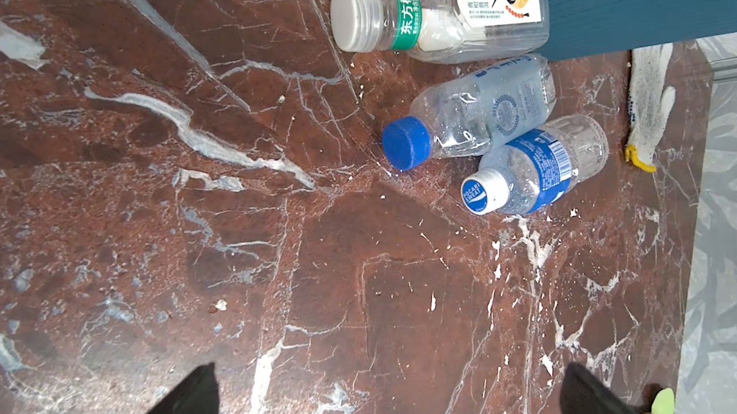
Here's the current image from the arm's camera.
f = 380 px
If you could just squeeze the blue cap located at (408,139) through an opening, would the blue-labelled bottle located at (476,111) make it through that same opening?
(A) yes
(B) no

B

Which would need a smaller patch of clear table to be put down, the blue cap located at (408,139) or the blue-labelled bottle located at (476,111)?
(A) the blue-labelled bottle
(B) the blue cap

B

